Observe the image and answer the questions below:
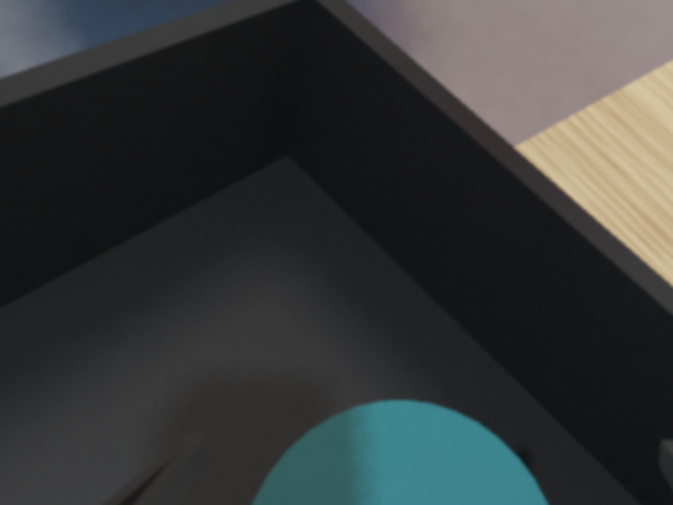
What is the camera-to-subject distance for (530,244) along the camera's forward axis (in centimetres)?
13.4

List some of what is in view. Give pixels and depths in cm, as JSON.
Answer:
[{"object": "bin", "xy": [248, 312], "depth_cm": 16.5}]

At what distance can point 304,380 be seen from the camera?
0.16 meters

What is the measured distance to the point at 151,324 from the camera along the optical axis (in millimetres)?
160

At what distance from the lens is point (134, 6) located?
224 mm

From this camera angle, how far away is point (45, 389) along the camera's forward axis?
0.489 feet

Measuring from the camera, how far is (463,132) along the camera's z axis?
133 mm

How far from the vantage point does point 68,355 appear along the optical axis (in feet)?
0.50

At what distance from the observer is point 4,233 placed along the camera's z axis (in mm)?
140
